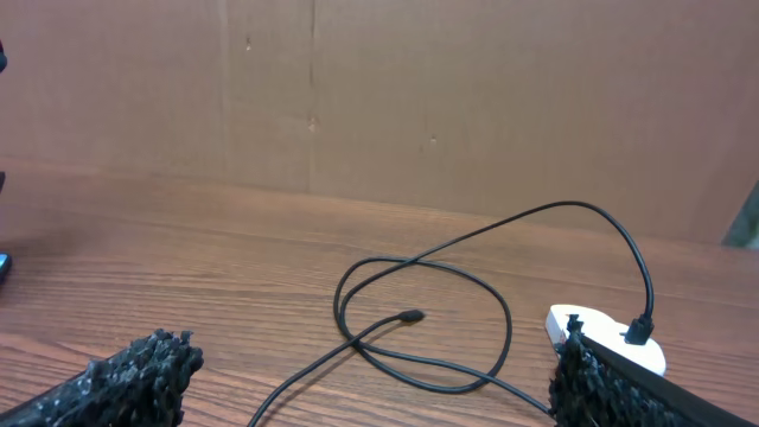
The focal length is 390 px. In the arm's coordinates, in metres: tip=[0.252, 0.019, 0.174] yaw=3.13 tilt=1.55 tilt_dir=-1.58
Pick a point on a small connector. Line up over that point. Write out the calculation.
Small connector: pixel (642, 326)
Going straight down, the gripper lands: below the image
Error right in the image ≈ 0.207 m
Error up in the image ≈ 0.149 m
Image right, in the arm's axes = (cos(yaw), sin(yaw)) = (cos(3.13), sin(3.13)) = (-1.000, 0.012)
Image up, in the arm's axes = (-sin(yaw), cos(yaw)) = (-0.012, -1.000)
Move = error right × image right + error up × image up = 0.207 × (-1.000, 0.012) + 0.149 × (-0.012, -1.000) = (-0.209, -0.147) m
New position = tip + move = (0.252, 0.019) + (-0.209, -0.147) = (0.043, -0.128) m
Length of the move = √((-0.209)² + (-0.147)²) = 0.256 m
Already lined up (within 0.02 m)? 0.256 ≥ 0.02, so no
